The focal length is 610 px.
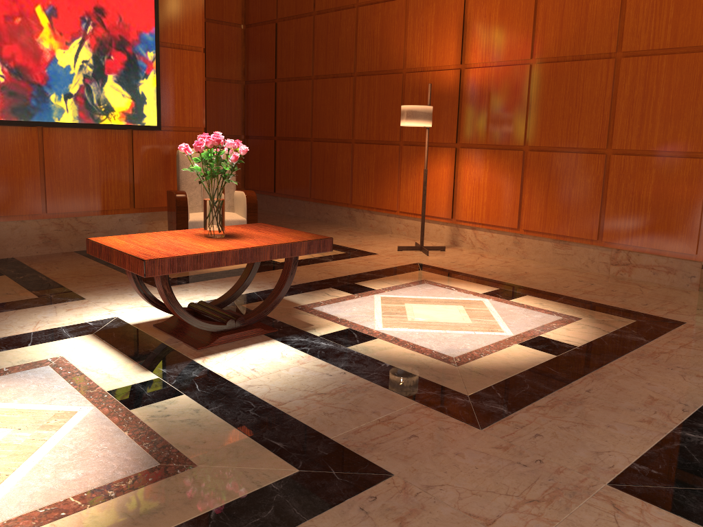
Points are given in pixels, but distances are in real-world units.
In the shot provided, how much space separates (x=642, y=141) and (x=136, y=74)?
178 inches

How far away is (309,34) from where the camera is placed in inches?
311

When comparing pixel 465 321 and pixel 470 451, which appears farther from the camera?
pixel 465 321

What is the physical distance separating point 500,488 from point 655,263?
373 centimetres

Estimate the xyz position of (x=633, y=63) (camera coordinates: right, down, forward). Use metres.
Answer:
(2.32, -1.45, 5.01)

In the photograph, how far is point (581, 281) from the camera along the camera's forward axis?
505 centimetres

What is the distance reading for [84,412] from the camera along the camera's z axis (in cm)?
245

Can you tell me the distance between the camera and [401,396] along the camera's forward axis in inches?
106

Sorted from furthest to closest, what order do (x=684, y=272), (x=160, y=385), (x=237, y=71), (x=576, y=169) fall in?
(x=237, y=71), (x=576, y=169), (x=684, y=272), (x=160, y=385)

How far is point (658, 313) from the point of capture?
4.15m

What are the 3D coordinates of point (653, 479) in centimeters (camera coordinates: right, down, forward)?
(104, 82, 208)

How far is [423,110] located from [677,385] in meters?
3.46

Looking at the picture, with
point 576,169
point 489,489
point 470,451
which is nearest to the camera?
point 489,489

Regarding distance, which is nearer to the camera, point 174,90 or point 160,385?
point 160,385

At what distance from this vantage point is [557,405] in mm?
2645

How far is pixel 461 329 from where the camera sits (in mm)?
3679

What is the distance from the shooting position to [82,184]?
555cm

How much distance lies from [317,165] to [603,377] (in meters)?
5.57

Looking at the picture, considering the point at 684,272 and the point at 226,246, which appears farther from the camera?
the point at 684,272

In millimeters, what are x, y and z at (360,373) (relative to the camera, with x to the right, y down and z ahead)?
(41, 649, 2935)

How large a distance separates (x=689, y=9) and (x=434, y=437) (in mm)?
4122

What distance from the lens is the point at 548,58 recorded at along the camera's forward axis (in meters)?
5.56

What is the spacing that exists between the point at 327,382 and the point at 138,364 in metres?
0.94
